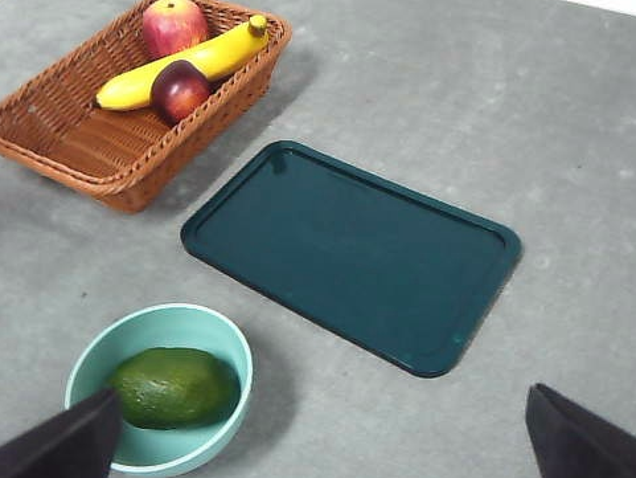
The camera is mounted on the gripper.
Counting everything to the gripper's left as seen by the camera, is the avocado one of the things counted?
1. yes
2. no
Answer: 1
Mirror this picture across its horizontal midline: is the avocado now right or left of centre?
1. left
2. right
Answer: 1
